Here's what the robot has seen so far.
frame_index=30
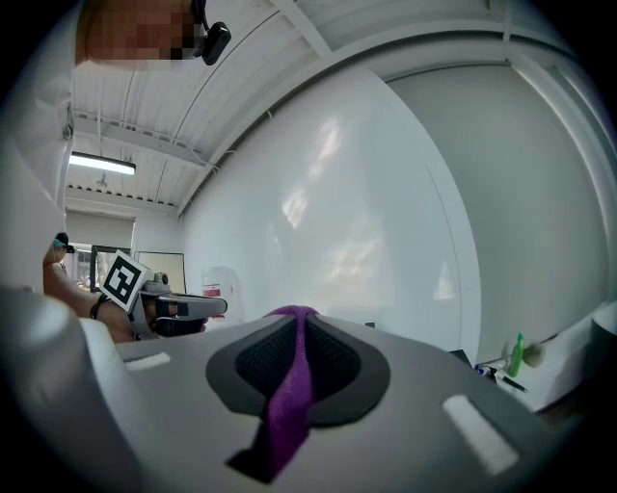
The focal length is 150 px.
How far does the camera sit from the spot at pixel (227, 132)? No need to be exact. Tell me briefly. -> Its depth is about 143 cm.
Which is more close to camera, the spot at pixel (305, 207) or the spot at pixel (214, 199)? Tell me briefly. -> The spot at pixel (305, 207) is nearer the lens.
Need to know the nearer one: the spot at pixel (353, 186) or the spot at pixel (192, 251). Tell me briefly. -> The spot at pixel (353, 186) is in front.
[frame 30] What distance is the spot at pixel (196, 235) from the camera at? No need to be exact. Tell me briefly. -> Maybe 216 cm.
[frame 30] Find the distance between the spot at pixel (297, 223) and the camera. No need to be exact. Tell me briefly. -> Estimated at 91 cm.
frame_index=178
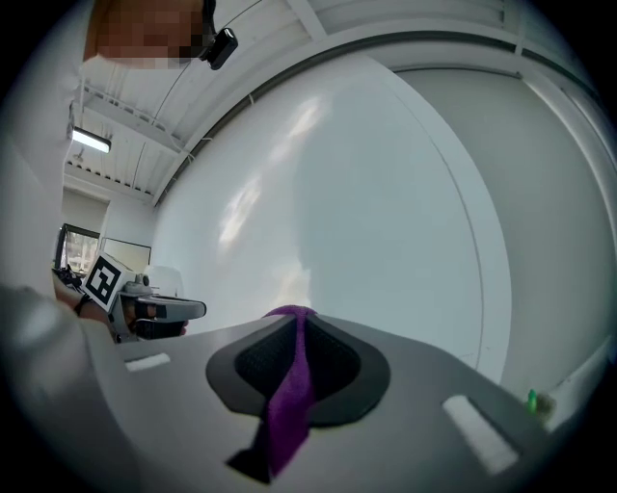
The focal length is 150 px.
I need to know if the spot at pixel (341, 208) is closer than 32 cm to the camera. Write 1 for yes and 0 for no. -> 0
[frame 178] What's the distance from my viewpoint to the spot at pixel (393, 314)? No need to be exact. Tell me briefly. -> Maybe 29 cm.
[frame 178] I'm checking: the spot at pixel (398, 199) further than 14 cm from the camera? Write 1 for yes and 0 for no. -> 1
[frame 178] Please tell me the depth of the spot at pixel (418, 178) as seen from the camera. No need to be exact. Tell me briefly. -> Looks like 32 cm.
